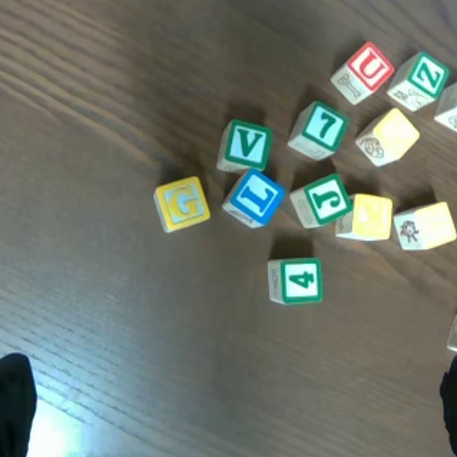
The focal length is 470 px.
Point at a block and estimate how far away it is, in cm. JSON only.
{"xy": [179, 196], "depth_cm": 31.1}
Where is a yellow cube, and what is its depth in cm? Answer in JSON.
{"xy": [364, 224], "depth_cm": 34.0}
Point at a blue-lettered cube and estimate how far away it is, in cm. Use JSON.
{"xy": [252, 202], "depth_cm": 32.2}
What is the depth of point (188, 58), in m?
0.35
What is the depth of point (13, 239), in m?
0.31
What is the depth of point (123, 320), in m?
0.33
